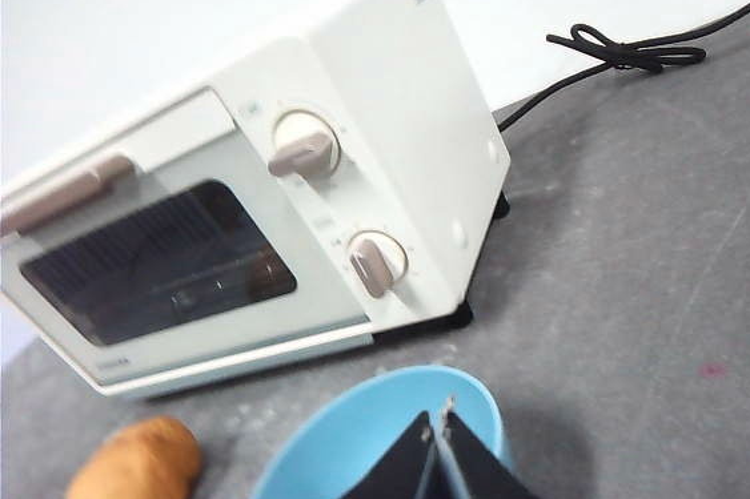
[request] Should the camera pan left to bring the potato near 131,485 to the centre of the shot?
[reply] yes
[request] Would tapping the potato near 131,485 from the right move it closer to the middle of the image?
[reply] no
